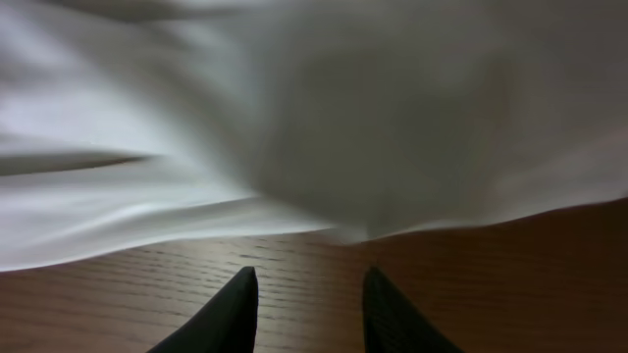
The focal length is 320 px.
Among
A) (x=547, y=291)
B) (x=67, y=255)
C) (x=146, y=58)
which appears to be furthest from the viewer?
(x=547, y=291)

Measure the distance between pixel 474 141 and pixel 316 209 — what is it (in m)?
0.09

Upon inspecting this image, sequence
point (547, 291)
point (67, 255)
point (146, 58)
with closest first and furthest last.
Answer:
point (146, 58) < point (67, 255) < point (547, 291)

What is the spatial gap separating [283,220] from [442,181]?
3.29 inches

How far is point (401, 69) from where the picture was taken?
14.6 cm

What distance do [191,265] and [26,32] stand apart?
0.416ft

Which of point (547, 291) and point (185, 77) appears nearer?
point (185, 77)

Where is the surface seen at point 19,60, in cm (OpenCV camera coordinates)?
(-12.5, -4.9, 13.6)

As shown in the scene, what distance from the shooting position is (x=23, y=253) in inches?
6.35

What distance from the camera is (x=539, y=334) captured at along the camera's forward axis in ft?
0.63

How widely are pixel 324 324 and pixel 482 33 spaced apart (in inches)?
6.70

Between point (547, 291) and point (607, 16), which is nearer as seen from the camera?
point (607, 16)

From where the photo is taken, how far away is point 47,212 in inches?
6.11

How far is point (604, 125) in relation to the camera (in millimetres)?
158

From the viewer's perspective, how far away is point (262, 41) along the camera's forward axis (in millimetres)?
139

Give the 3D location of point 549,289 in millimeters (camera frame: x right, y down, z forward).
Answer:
(139, 67, 184)

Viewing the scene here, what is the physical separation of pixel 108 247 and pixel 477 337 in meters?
0.22

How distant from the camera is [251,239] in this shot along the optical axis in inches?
6.53

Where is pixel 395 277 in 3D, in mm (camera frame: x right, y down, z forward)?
(47, 57, 176)

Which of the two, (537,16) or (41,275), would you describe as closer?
(537,16)

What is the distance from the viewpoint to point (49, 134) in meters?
0.15

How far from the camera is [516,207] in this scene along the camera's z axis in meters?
0.17

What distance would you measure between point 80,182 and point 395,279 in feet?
0.55
